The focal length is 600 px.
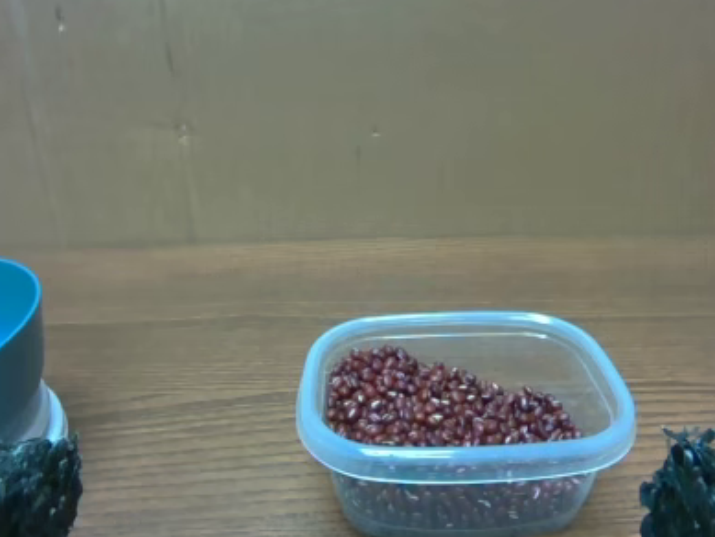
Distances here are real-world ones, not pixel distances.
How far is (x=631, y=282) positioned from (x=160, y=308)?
419 millimetres

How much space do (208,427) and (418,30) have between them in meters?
0.39

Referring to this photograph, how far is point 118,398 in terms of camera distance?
1.345ft

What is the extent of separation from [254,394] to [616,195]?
0.43m

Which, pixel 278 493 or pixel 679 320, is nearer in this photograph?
pixel 278 493

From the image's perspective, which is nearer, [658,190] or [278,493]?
[278,493]

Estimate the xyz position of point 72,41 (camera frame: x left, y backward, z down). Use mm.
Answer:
(266, -555, -212)

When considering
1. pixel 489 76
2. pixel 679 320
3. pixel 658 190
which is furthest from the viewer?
pixel 658 190

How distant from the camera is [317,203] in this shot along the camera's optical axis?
621mm

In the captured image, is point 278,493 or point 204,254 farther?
point 204,254

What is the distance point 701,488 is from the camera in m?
0.08

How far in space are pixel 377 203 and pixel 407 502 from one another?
0.39 m

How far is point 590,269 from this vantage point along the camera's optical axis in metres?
0.56

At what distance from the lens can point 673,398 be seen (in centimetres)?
38.8

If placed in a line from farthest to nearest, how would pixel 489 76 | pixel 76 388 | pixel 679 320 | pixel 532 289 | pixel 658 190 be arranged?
1. pixel 658 190
2. pixel 489 76
3. pixel 532 289
4. pixel 679 320
5. pixel 76 388

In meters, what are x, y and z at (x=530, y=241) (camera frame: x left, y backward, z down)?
(-0.181, -0.620, -0.028)

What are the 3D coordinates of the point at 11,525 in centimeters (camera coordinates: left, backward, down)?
(4.5, -8.0, 3.4)

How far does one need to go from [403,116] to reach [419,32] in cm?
8.0

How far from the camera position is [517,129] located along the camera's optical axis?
1.916 feet

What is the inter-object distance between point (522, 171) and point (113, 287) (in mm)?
414

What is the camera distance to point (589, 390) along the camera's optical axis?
0.31 metres

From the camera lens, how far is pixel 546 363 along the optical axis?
34.6cm

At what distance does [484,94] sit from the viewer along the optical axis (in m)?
0.57
